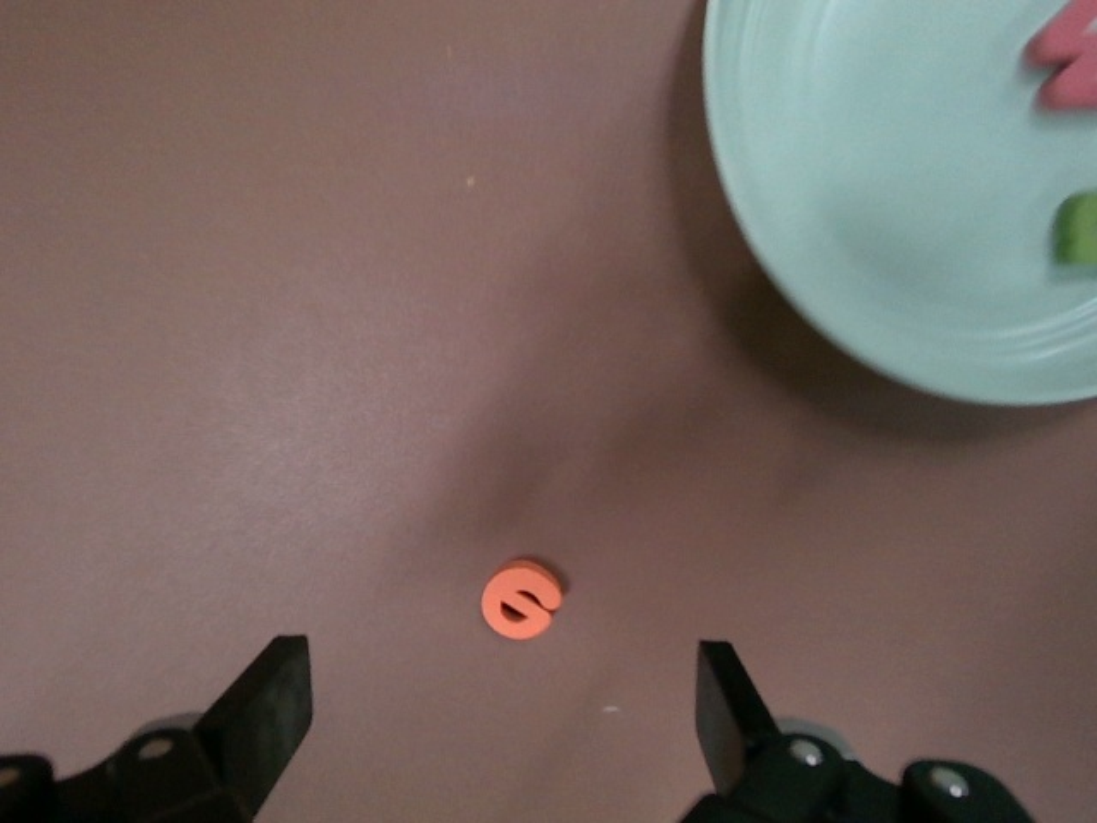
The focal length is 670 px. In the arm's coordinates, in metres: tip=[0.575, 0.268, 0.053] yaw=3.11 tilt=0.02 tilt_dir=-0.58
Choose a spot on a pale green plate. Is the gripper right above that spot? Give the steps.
Pale green plate: pixel (897, 172)
Where the gripper would land: (521, 573)
Gap right in the picture: about 0.120 m
Gap up in the picture: about 0.129 m
Picture right, in the arm's axes = (cos(yaw), sin(yaw)) = (cos(3.11), sin(3.11)) = (-1.000, 0.032)
Picture up, in the arm's axes = (-sin(yaw), cos(yaw)) = (-0.032, -1.000)
Move = gap right * picture right + gap up * picture up = 0.120 * (-1.000, 0.032) + 0.129 * (-0.032, -1.000) = (-0.124, -0.125) m
Goal = tip + move = (0.575, 0.268) + (-0.124, -0.125) = (0.451, 0.143) m
Length of the move = sqrt((-0.124)^2 + (-0.125)^2) = 0.176 m
Lined up (within 0.02 m)? 0.176 >= 0.02, so no
